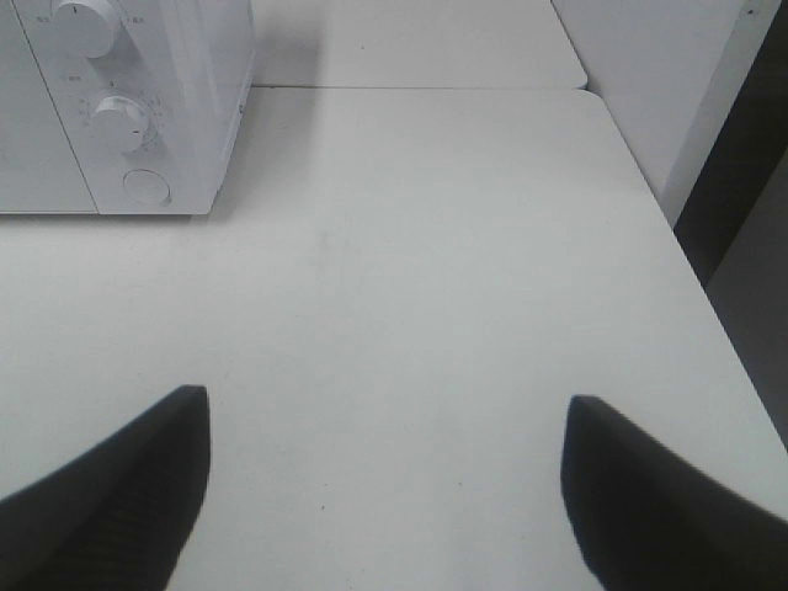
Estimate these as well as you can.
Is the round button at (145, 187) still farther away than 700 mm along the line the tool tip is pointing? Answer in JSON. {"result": false}
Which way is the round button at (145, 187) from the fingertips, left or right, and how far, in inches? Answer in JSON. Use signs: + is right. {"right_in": -7.6}
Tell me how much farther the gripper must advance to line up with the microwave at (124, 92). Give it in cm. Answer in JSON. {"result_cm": 35.7}
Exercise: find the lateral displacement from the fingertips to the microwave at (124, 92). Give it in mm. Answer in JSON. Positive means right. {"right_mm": -185}
